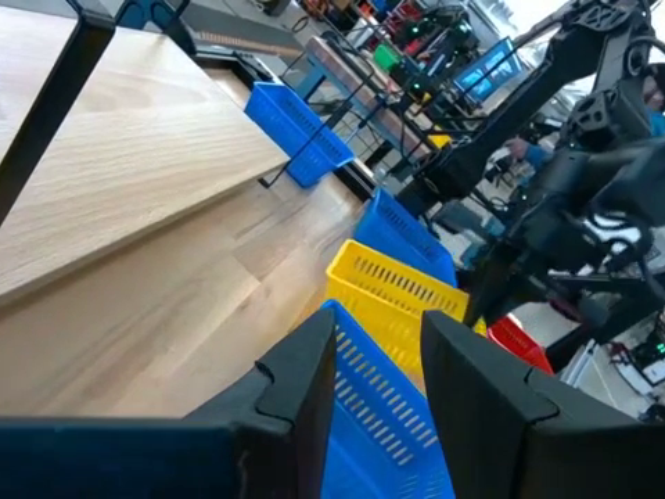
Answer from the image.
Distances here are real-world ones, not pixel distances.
Prompt: Can you measure pixel (x=248, y=112) to pixel (x=273, y=225)?
Response: Approximately 18.3 cm

Prompt: How much distance separates the camera from pixel (x=243, y=92)?
Response: Approximately 70.4 cm

Prompt: If I'm looking through this camera, how far away is pixel (x=629, y=49)?
Response: Approximately 46.9 cm

